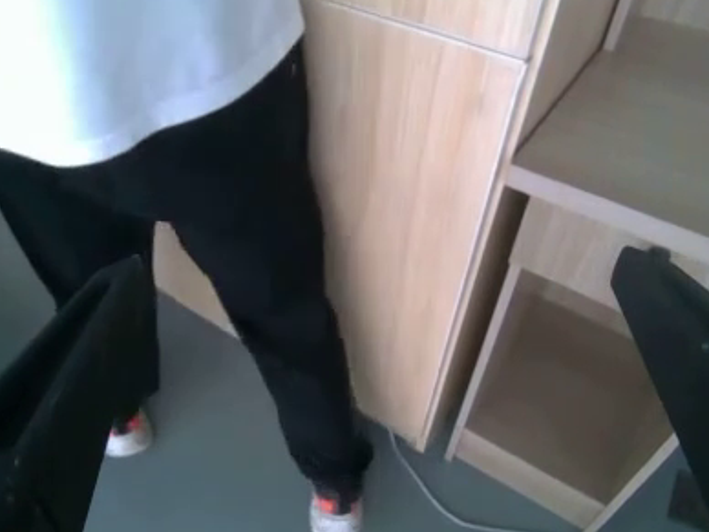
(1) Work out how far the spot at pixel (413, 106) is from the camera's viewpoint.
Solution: The distance from the camera to the spot at pixel (413, 106) is 615 millimetres.
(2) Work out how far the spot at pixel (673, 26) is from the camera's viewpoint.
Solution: The distance from the camera to the spot at pixel (673, 26) is 807 millimetres.
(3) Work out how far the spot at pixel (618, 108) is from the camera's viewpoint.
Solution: The distance from the camera to the spot at pixel (618, 108) is 677 millimetres.
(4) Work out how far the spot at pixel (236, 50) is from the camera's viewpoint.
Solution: The distance from the camera to the spot at pixel (236, 50) is 491 millimetres.
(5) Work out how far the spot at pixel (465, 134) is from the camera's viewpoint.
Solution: The distance from the camera to the spot at pixel (465, 134) is 605 millimetres.
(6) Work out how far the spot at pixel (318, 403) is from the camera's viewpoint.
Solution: The distance from the camera to the spot at pixel (318, 403) is 768 millimetres.
